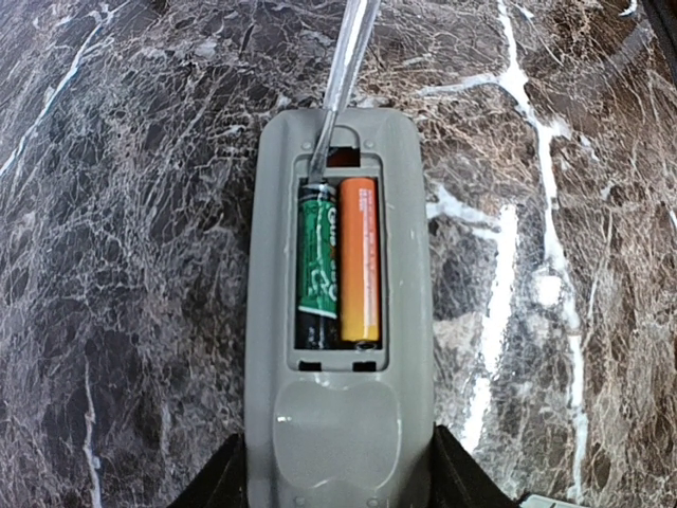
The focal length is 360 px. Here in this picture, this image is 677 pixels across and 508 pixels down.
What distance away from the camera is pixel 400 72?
0.13 meters

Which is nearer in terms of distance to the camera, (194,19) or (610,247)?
(610,247)

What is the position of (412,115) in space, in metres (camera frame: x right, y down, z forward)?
(0.030, -0.050, 0.122)

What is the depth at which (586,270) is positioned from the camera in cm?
10.5

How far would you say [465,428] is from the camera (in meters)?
0.10

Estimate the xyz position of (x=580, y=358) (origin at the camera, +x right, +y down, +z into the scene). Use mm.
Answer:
(83, 34, 98)

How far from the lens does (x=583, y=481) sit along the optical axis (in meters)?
0.09

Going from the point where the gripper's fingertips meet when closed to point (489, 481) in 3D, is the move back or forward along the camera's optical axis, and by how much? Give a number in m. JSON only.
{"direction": "back", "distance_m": 0.032}

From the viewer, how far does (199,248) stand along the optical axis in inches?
4.48

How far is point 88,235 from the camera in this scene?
0.12 m

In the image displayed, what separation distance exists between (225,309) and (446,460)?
0.250 ft

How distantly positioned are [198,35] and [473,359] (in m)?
0.17

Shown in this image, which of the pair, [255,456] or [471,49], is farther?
[471,49]

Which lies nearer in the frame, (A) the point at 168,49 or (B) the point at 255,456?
(B) the point at 255,456

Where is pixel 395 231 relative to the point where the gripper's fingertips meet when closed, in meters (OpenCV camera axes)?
(0.015, -0.060, 0.001)

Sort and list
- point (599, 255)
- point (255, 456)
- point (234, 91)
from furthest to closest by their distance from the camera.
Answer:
point (234, 91)
point (599, 255)
point (255, 456)

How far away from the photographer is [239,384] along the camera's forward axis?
102mm

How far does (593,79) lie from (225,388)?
0.655 ft

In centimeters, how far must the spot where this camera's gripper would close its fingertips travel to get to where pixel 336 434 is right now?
2.0

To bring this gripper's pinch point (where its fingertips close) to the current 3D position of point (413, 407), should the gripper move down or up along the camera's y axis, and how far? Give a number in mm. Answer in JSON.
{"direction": "up", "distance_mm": 17}

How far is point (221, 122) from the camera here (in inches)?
4.95

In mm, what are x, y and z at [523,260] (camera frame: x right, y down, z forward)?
(63, 2, 107)

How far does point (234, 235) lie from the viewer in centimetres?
11.4

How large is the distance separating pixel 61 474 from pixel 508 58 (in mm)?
250

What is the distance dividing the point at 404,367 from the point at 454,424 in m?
0.03

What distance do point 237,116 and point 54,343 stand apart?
0.367ft

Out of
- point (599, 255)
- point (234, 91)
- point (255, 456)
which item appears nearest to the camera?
point (255, 456)
